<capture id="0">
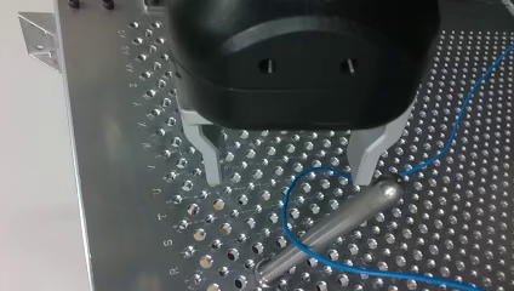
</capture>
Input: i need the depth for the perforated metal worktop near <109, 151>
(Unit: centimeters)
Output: That's 27.8cm.
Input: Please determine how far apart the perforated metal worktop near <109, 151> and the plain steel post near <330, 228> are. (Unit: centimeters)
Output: Just about 18.2cm.
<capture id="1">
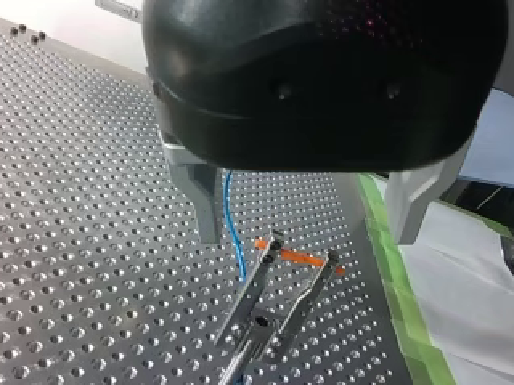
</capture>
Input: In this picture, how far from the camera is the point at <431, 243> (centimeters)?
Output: 70.6cm.
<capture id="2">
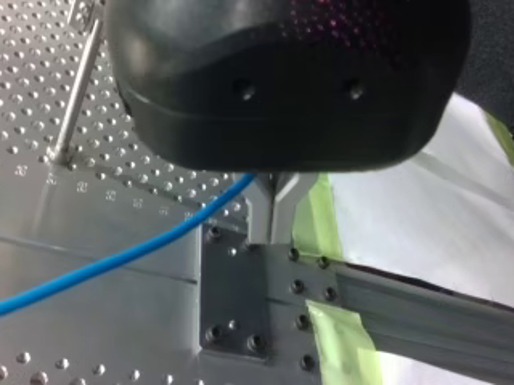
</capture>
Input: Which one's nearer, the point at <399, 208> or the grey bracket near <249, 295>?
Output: The closer one is the grey bracket near <249, 295>.
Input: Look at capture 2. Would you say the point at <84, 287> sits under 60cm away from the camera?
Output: yes
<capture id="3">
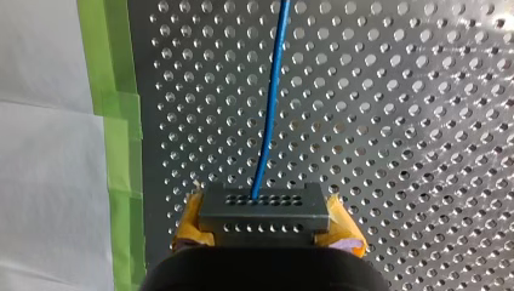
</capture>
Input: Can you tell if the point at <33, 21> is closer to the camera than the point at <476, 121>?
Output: no
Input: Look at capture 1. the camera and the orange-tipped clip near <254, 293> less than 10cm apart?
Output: no
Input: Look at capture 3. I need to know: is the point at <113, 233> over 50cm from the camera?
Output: no
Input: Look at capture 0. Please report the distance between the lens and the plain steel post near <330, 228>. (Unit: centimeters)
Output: It's 17.8cm away.
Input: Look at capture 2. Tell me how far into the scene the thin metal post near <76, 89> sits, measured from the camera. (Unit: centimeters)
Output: Roughly 30.1cm from the viewpoint.
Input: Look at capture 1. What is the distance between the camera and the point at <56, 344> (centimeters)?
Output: Roughly 31.0cm.
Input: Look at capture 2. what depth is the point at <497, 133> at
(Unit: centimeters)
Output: The point at <497, 133> sits about 81.0cm away.
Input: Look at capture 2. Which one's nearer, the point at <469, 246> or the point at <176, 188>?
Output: The nearer one is the point at <176, 188>.
